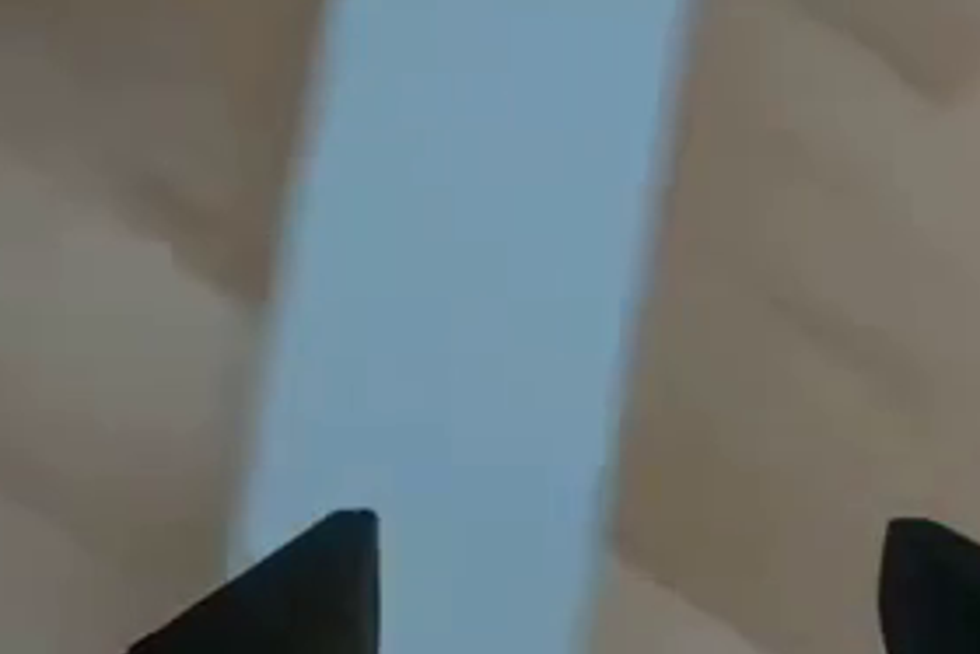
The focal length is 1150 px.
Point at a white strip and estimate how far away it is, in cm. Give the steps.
Location: (463, 246)
Edges: (274, 327), (620, 382)
Span in pixels = √((620 − 274)² + (382 − 327)²) = 350 px
Physical span ≈ 5.5 cm
Distance = focal length × physical span / span in pixels = 1150 × 5.5 / 350 = 18.1 cm
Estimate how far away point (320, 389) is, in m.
0.176
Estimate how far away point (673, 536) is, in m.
0.183
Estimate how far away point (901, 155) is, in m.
0.188
